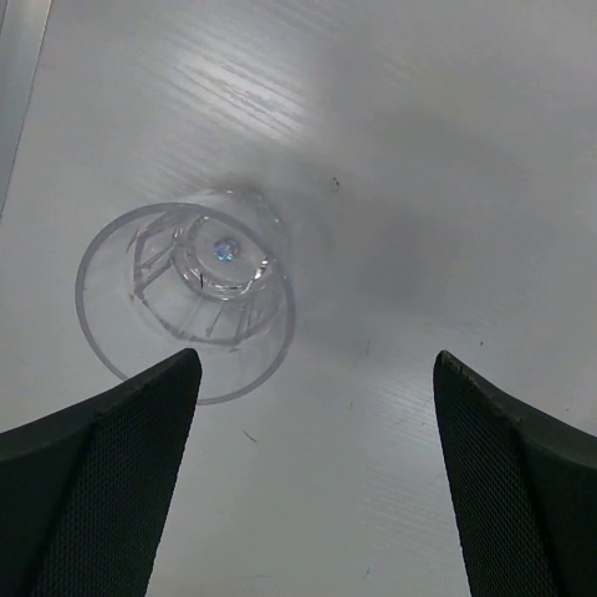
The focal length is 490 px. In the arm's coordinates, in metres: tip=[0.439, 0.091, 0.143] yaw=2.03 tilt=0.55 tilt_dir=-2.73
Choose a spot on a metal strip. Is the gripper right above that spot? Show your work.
Metal strip: at (3, 31)
Where the gripper would land: (316, 257)
Offset right in the image ≈ -0.146 m
Offset up in the image ≈ 0.109 m
Image right, in the arm's axes = (cos(yaw), sin(yaw)) = (cos(2.03), sin(2.03)) = (-0.443, 0.896)
Image up, in the arm's axes = (-sin(yaw), cos(yaw)) = (-0.896, -0.443)
Move = offset right * image right + offset up * image up = -0.146 * (-0.443, 0.896) + 0.109 * (-0.896, -0.443) = (-0.033, -0.179) m
Goal = tip + move = (0.439, 0.091) + (-0.033, -0.179) = (0.406, -0.088) m
Length of the move = sqrt((-0.033)^2 + (-0.179)^2) = 0.182 m
Lined up (within 0.02 m)? 0.182 >= 0.02, so no
